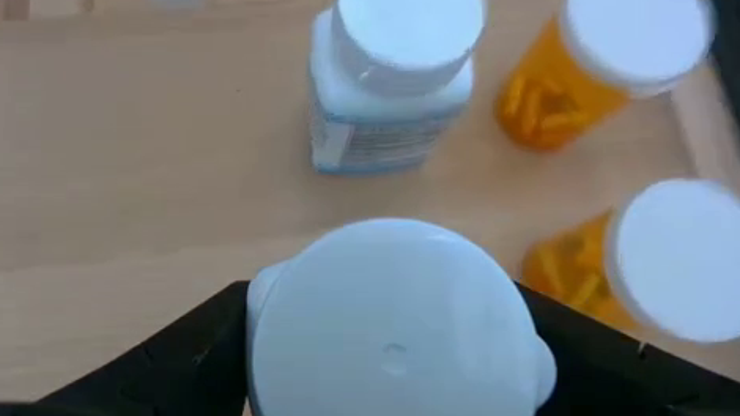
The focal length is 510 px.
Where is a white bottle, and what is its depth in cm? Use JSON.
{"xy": [397, 35], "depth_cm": 12.7}
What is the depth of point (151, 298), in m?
0.188
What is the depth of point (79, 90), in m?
0.207
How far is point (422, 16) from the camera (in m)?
0.128
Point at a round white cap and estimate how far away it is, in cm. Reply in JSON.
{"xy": [690, 259], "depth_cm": 13.3}
